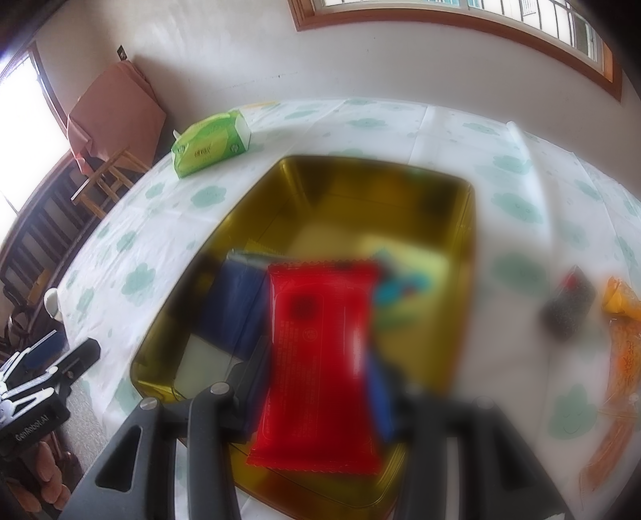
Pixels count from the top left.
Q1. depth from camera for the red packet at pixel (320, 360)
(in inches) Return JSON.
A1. {"estimate_in": 4.2}

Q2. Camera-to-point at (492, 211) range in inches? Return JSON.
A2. {"estimate_in": 7.6}

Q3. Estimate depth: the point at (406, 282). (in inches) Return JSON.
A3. {"estimate_in": 5.7}

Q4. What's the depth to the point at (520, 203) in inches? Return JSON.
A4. {"estimate_in": 7.6}

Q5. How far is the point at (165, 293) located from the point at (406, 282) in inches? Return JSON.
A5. {"estimate_in": 8.9}

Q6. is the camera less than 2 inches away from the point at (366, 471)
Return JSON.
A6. {"estimate": false}

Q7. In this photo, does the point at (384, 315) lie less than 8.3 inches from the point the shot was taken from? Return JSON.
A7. {"estimate": true}

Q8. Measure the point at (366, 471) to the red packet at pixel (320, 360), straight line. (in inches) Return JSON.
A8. {"estimate_in": 2.2}

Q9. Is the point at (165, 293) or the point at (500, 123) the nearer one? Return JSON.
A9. {"estimate": "point at (165, 293)"}

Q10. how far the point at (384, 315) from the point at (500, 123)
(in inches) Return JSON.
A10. {"estimate_in": 18.3}

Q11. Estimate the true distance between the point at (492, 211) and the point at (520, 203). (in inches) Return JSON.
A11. {"estimate_in": 2.0}

